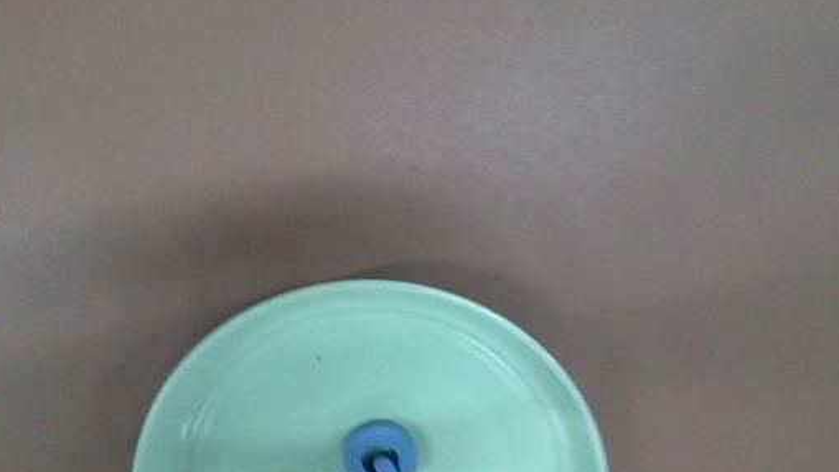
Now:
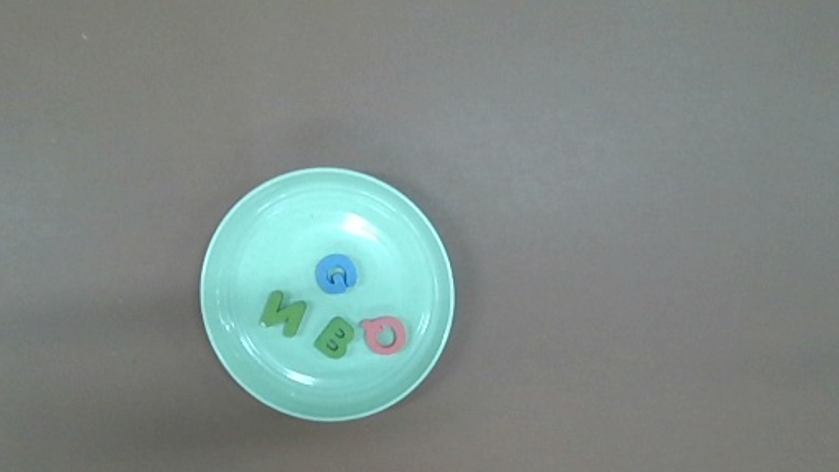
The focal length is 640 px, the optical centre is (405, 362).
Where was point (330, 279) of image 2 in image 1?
[369, 467]
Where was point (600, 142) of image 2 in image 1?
out of view
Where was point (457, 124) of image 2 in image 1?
[572, 149]
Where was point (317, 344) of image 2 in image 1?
out of view
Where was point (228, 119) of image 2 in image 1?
[133, 206]
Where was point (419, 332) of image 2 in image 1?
out of view
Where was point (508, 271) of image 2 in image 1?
[689, 401]
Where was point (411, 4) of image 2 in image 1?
out of view
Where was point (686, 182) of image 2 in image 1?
out of view
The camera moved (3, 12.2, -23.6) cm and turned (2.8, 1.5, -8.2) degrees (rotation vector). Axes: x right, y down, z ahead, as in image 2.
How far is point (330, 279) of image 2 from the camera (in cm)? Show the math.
In image 1: (369, 467)
Lens distortion: small
Without the rotation = (369, 467) rotated by (-2.8, -1.5, 8.2) degrees = (335, 492)
Parallax in y = 492 - 279 = 213 px
Pixels from centre = 492 - 362 = 130 px
Depth = (focal length · move down - pixels from centre · move ahead) / parallax = (640 · 12.2 - 130 · (-23.6)) / 213 = (7808 - (-3068)) / 213 = 10876 / 213 = 51.1 cm
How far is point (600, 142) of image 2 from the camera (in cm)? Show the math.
In image 1: out of view, so can't triangulate
Depth by eye ≈ 49.8 cm
